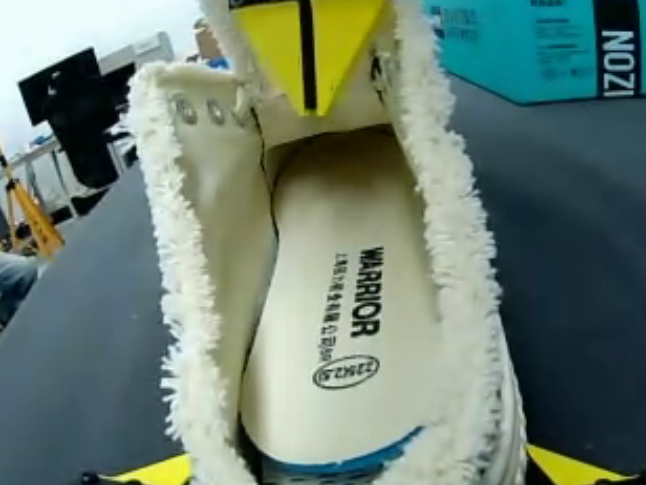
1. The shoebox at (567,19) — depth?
0.325 meters
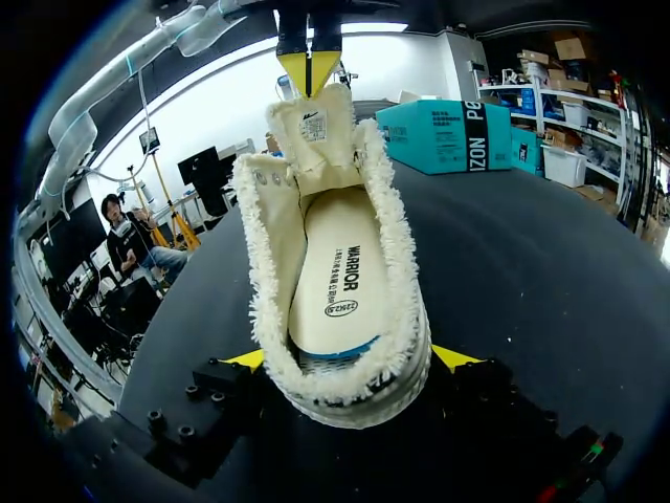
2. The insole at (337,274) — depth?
0.102 meters
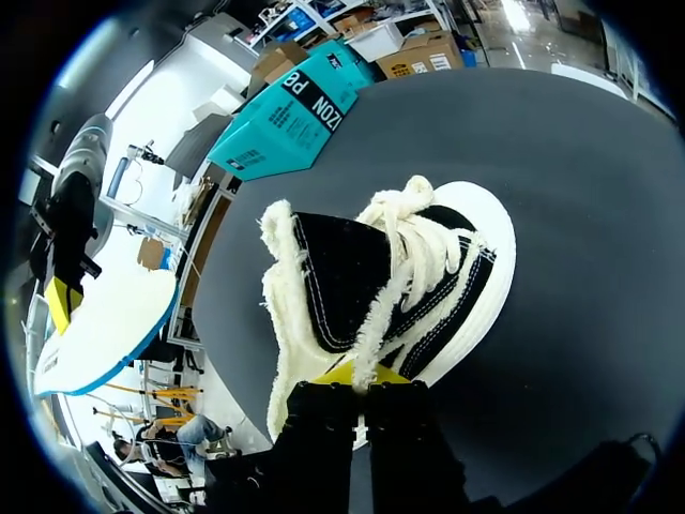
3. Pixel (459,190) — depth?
0.188 meters
